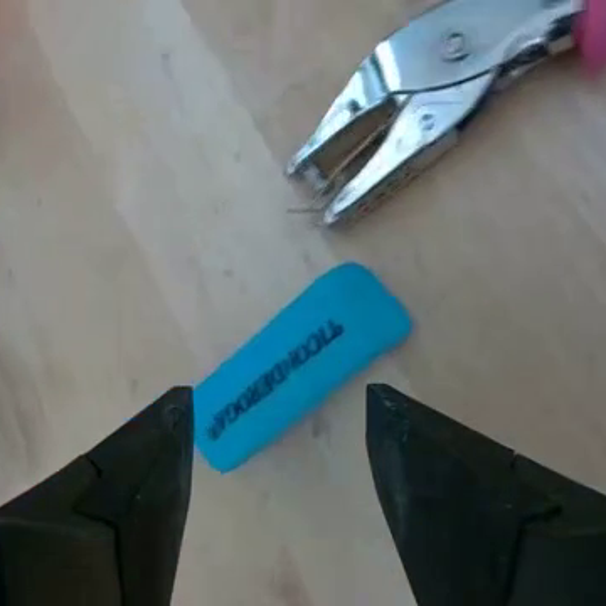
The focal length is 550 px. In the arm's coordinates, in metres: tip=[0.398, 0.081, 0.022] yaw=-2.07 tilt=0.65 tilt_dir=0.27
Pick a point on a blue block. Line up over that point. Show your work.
Blue block: at (297, 364)
Where the gripper would land: (305, 399)
Error right in the image ~ -0.001 m
Error up in the image ~ 0.008 m
Image right, in the arm's axes = (cos(yaw), sin(yaw)) = (cos(-2.07), sin(-2.07)) = (-0.479, -0.878)
Image up, in the arm's axes = (-sin(yaw), cos(yaw)) = (0.878, -0.479)
Move = error right * image right + error up * image up = -0.001 * (-0.479, -0.878) + 0.008 * (0.878, -0.479) = (0.008, -0.003) m
Target = tip + move = (0.398, 0.081) + (0.008, -0.003) = (0.406, 0.078) m
Distance to move = sqrt(0.008**2 + (-0.003)**2) = 0.009 m
Lined up to begin with (within 0.02 m)? 0.009 < 0.02, so yes
